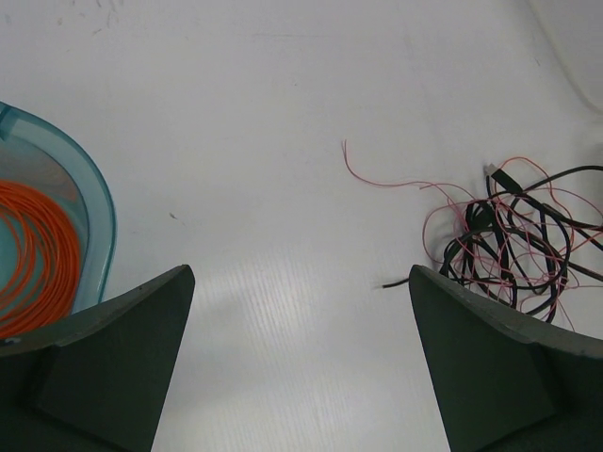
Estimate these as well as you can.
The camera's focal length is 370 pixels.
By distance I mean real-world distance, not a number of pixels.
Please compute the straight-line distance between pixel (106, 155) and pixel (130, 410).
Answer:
Around 26.1cm
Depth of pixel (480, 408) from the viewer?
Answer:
Around 9.1cm
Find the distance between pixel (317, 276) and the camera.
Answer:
Around 34.2cm
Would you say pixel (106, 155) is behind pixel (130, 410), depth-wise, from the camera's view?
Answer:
Yes
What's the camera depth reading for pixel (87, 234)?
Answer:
Around 21.6cm
